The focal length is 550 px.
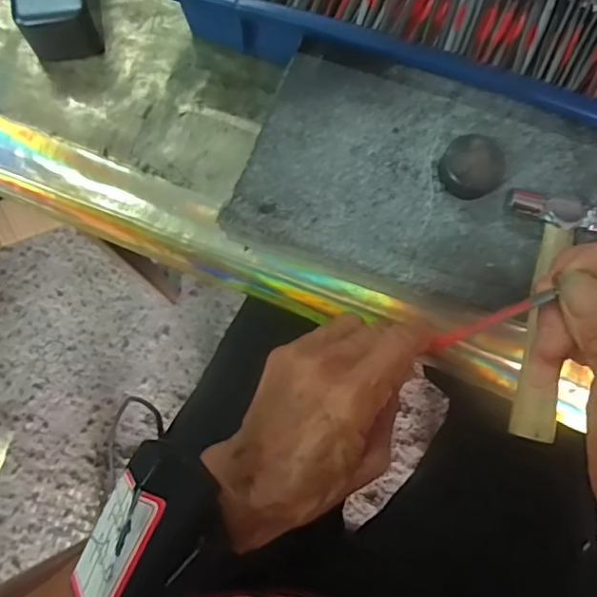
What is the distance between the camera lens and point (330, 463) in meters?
0.239

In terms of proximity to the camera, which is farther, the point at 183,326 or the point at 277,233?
the point at 183,326

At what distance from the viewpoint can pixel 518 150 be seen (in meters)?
0.371

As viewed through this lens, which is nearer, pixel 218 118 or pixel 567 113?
pixel 567 113

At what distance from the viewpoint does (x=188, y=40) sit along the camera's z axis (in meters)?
0.437

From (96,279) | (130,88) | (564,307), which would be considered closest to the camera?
(564,307)

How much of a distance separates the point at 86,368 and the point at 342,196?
0.687m

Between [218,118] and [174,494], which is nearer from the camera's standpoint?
[174,494]

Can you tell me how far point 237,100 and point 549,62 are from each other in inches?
9.52

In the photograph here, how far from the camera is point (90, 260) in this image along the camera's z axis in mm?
934

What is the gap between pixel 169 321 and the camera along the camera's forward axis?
92.9 centimetres

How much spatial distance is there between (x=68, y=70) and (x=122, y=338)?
0.565 meters

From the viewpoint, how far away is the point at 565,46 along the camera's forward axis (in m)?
0.412

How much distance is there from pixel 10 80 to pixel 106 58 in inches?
2.96

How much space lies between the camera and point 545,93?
393 mm

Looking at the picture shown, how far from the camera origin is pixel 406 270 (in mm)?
354

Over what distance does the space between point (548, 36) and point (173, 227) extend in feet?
1.064

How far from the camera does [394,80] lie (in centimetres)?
37.5

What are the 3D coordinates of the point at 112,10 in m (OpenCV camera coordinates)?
(-0.154, -0.239, 0.439)

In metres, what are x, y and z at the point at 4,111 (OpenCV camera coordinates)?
(-0.228, -0.145, 0.416)

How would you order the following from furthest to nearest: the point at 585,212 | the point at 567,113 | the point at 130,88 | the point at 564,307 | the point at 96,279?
the point at 96,279, the point at 130,88, the point at 567,113, the point at 585,212, the point at 564,307

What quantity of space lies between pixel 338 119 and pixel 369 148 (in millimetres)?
29

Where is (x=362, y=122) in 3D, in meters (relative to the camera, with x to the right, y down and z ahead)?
(0.044, -0.121, 0.369)
